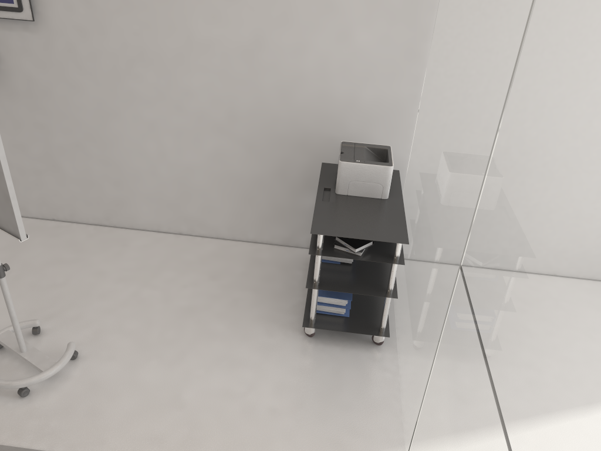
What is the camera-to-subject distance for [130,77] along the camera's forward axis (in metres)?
3.77

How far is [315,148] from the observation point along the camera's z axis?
3907 millimetres

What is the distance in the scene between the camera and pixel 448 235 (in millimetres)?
2331

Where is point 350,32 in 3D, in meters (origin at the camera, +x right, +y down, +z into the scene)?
(0.33, -1.28, 3.45)

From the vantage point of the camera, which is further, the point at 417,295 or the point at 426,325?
the point at 417,295

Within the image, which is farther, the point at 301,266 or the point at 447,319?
the point at 301,266

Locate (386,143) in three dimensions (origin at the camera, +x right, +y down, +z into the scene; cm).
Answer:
(63, -60, 383)

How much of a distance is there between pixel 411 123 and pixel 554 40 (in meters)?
2.38

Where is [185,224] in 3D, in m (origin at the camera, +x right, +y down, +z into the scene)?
(-0.97, -0.01, 4.39)

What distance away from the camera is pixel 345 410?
3.00m

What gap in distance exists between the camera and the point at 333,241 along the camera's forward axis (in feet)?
10.5

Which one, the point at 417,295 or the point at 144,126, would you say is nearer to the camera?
the point at 417,295

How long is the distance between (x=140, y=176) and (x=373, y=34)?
6.92 ft

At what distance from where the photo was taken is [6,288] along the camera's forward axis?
2.83 metres

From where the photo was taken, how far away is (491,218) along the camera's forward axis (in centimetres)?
174

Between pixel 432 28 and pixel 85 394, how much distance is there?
10.2 ft

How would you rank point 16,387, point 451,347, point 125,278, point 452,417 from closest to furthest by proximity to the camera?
point 452,417 < point 451,347 < point 16,387 < point 125,278

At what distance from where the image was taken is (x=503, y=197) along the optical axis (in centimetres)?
164

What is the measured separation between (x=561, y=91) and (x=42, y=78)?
369 cm

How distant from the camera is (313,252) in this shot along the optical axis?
3089 millimetres

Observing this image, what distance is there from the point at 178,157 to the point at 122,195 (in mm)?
636

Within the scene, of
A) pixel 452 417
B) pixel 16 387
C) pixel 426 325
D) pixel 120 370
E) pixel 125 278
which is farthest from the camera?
pixel 125 278

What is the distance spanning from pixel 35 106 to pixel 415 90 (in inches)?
112
